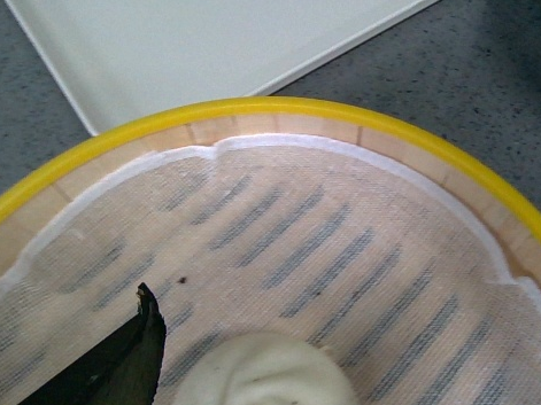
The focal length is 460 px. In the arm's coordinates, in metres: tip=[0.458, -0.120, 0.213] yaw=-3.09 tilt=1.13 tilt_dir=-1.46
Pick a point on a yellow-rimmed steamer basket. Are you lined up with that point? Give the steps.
Yellow-rimmed steamer basket: at (291, 217)
Going straight down, the gripper lands at: (350, 378)
Gap right in the picture ≈ -0.021 m
Gap up in the picture ≈ 0.069 m
Picture right, in the arm's axes = (cos(yaw), sin(yaw)) = (cos(-3.09), sin(-3.09)) = (-0.999, -0.052)
Picture up, in the arm's axes = (-sin(yaw), cos(yaw)) = (0.052, -0.999)
Move = gap right × picture right + gap up × picture up = -0.021 × (-0.999, -0.052) + 0.069 × (0.052, -0.999) = (0.025, -0.068) m
Target = tip + move = (0.458, -0.120) + (0.025, -0.068) = (0.483, -0.188) m
Distance to move = √(0.025² + (-0.068)²) = 0.072 m
Lined up (within 0.02 m)? 0.072 ≥ 0.02, so no
